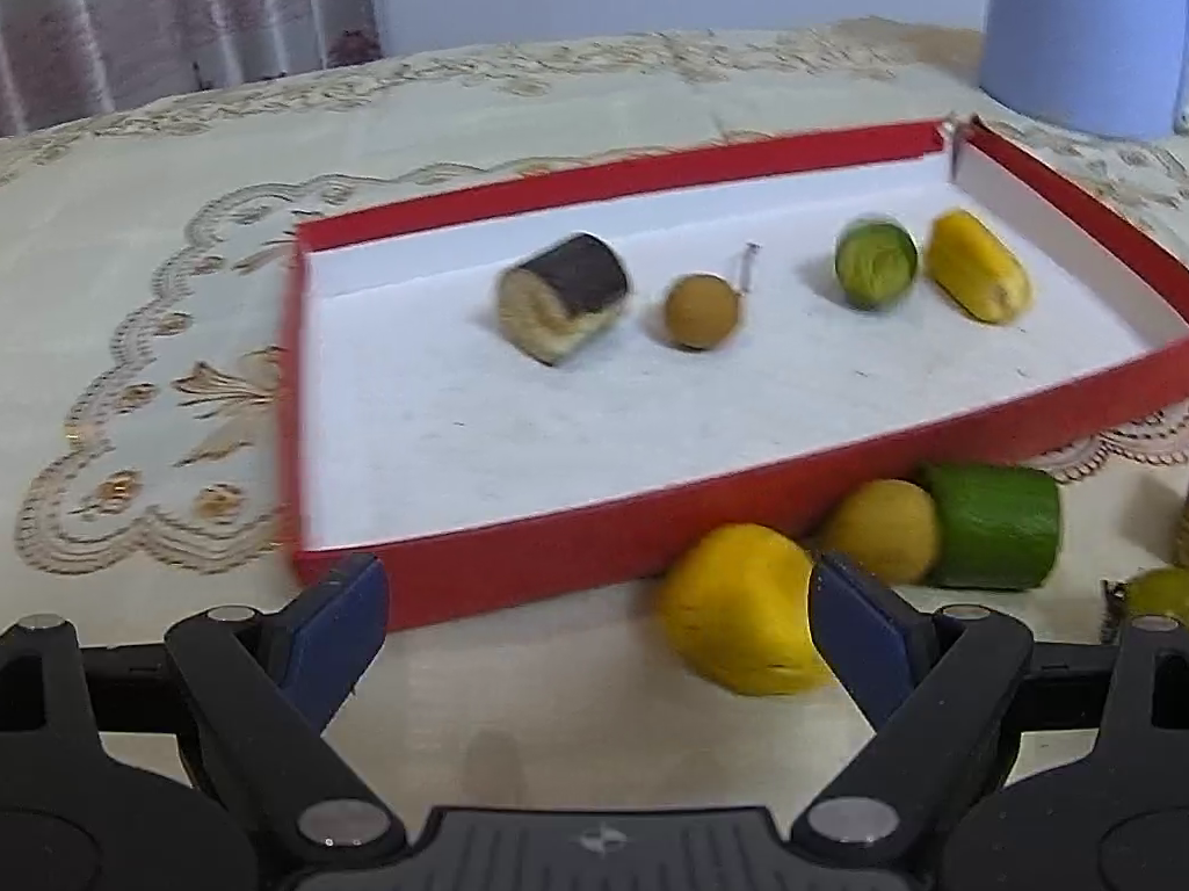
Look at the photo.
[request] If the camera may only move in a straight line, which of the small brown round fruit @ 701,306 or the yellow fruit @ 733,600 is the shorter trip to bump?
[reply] the yellow fruit
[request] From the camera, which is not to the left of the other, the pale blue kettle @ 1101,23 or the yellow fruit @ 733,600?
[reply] the pale blue kettle
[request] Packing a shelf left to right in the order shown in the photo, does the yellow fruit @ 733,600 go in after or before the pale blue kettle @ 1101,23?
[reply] before
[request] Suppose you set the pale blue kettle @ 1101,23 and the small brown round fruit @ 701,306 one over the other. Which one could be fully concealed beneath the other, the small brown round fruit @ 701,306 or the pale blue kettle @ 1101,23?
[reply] the small brown round fruit
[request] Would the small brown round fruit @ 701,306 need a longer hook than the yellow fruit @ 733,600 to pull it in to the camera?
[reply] yes
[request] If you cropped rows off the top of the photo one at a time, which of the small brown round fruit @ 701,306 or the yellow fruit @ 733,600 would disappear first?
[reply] the small brown round fruit
